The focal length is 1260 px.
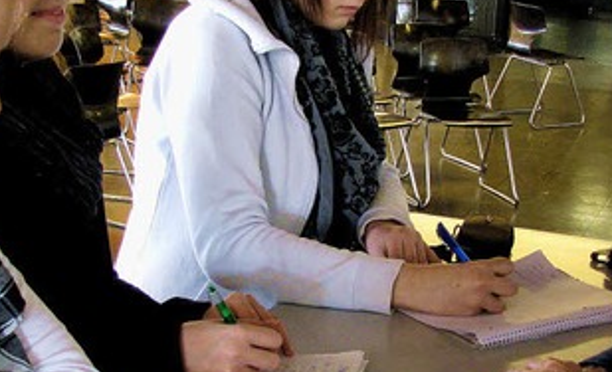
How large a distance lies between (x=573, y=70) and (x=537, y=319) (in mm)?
10248

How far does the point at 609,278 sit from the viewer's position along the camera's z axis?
2.49 meters

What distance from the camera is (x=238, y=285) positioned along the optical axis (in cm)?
227

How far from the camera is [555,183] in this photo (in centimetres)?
760

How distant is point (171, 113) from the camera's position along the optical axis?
231 centimetres

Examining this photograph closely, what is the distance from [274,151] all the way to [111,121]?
4.02m

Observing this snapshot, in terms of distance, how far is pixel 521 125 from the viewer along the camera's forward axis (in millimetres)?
9306

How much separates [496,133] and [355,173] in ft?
21.7

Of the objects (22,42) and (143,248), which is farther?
(143,248)

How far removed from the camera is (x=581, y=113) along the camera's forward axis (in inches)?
383

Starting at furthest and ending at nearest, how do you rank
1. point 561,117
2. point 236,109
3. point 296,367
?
point 561,117
point 236,109
point 296,367

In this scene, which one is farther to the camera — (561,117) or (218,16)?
(561,117)

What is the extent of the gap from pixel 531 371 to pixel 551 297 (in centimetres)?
53

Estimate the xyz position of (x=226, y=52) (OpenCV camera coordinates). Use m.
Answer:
(-0.14, -0.24, 2.30)

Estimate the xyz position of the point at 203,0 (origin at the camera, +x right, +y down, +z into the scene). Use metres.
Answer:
(-0.19, -0.34, 2.37)

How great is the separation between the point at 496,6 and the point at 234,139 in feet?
36.8

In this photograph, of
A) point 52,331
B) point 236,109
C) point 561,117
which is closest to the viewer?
point 52,331

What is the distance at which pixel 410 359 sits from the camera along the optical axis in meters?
1.96

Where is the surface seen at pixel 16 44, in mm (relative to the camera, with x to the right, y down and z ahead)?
(-437, -214, 1933)

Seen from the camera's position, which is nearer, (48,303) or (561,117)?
(48,303)

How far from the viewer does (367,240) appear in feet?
8.22

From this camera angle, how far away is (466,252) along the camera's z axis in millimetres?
2455

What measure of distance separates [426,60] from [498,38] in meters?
6.02
